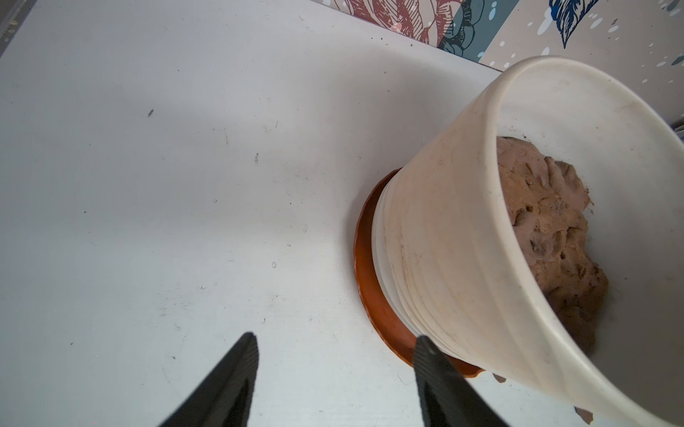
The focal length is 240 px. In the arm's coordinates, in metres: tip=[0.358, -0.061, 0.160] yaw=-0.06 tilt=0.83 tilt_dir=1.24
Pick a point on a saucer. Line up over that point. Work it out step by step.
Saucer: at (373, 295)
Where the gripper would land: (293, 315)
Gap right in the picture ≈ 0.079 m
Gap up in the picture ≈ 0.017 m
Picture right, in the arm's axes = (cos(yaw), sin(yaw)) = (cos(-0.06), sin(-0.06)) = (0.998, -0.060)
Picture up, in the arm's axes = (-sin(yaw), cos(yaw)) = (0.060, 0.998)
Move = gap right · picture right + gap up · picture up = 0.079 · (0.998, -0.060) + 0.017 · (0.060, 0.998) = (0.080, 0.012) m
Target = tip + move = (0.358, -0.061) + (0.080, 0.012) = (0.438, -0.049) m
Length of the move = √(0.080² + 0.012²) = 0.081 m
Already lined up (within 0.02 m)? 0.081 ≥ 0.02, so no
